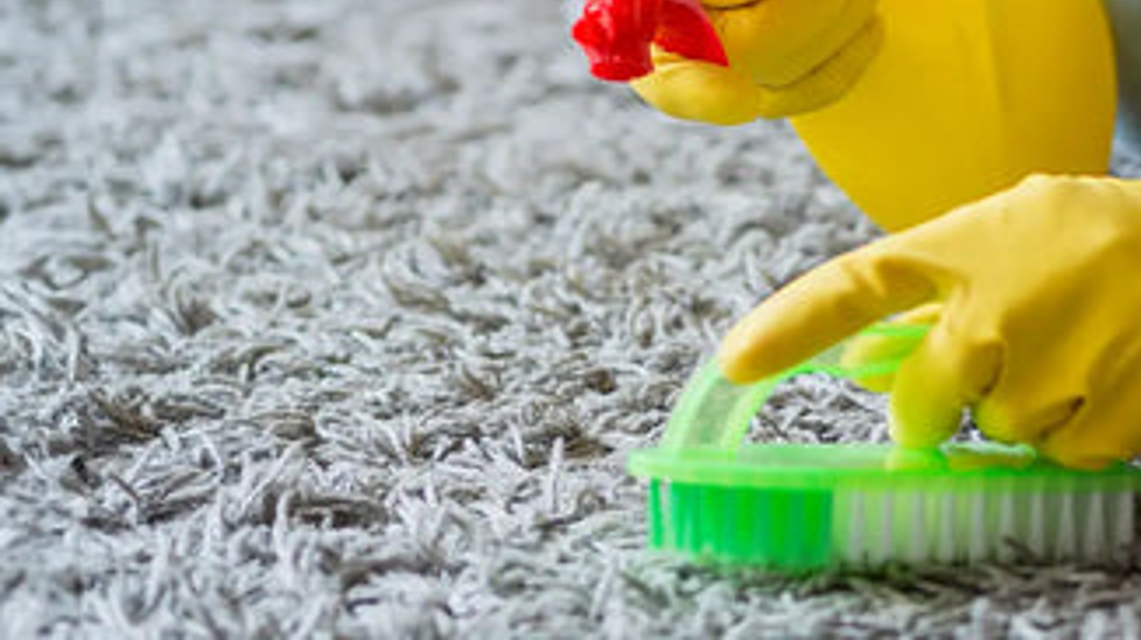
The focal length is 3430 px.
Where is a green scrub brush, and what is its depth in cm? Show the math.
Pixel: (862, 491)
Opposite edges: (631, 470), (1128, 519)
Apparent span = sqrt((1128 - 631)^2 + (519 - 470)^2) = 499 px
Actual span ≈ 14.2 cm
Depth = focal length * actual span / apparent span = 3430 * 14.2 / 499 = 97.6 cm
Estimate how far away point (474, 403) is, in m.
1.112
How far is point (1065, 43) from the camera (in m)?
1.217
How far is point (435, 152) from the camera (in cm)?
137.0
